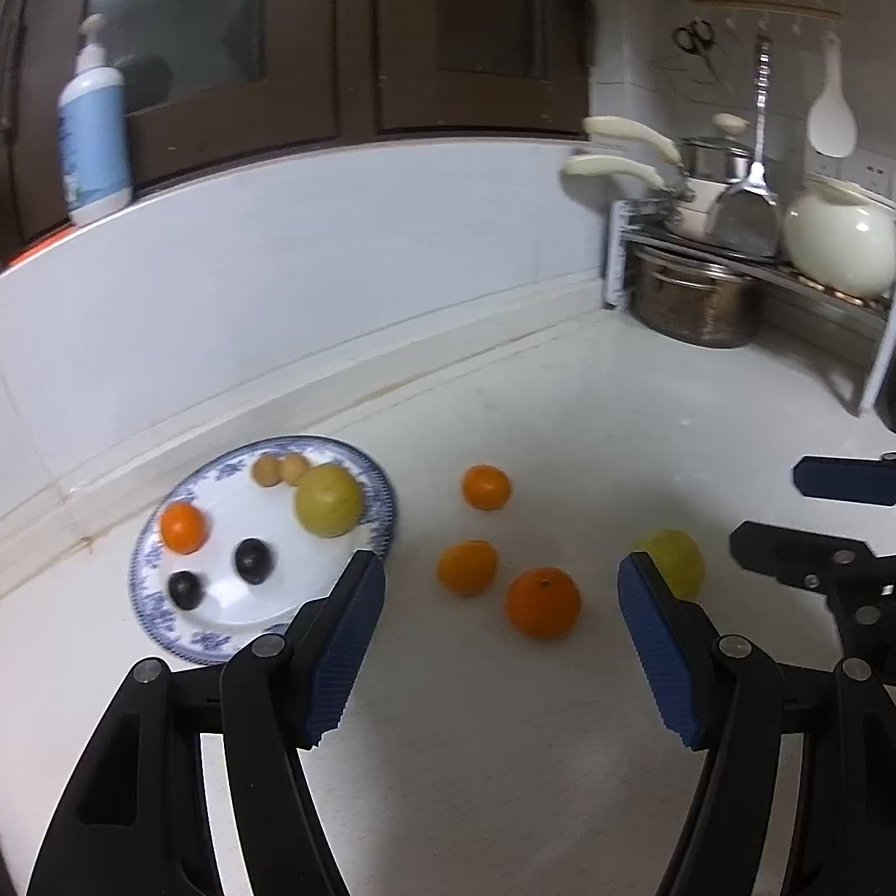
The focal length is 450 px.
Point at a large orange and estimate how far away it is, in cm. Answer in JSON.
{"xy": [544, 602], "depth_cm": 22.1}
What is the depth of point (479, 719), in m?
0.20
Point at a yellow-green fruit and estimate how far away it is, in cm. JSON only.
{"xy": [330, 500], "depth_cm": 27.1}
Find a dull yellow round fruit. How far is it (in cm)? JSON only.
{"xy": [294, 464], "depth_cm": 32.6}
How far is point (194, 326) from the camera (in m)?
0.30
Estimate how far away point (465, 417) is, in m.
0.41
